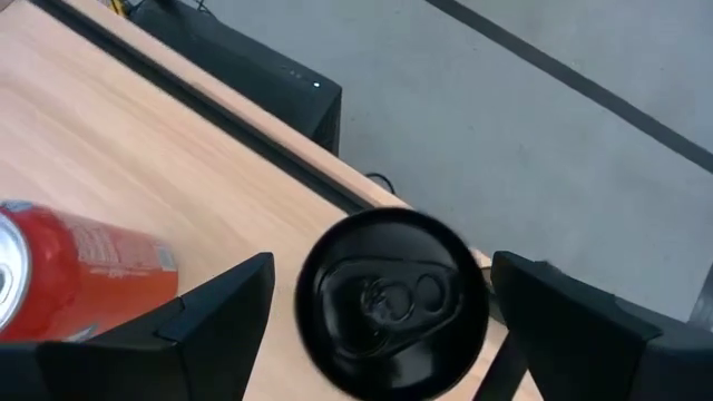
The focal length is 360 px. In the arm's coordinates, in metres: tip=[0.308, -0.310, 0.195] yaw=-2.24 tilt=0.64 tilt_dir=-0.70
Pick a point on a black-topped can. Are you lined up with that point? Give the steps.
Black-topped can: pixel (390, 300)
Going straight down, the gripper lands at: (387, 265)
Offset right in the picture ≈ 0.001 m
Offset up in the picture ≈ -0.011 m
Picture right, in the arm's axes = (cos(yaw), sin(yaw)) = (cos(-2.24), sin(-2.24)) = (-0.620, -0.784)
Picture up, in the arm's axes = (-sin(yaw), cos(yaw)) = (0.784, -0.620)
Move = offset right × picture right + offset up × picture up = 0.001 × (-0.620, -0.784) + (-0.011) × (0.784, -0.620) = (-0.009, 0.006) m
Target = tip + move = (0.308, -0.310) + (-0.009, 0.006) = (0.299, -0.304) m
Distance to move = √((-0.009)² + 0.006²) = 0.011 m
Lined up (within 0.02 m)? 0.011 < 0.02, so yes
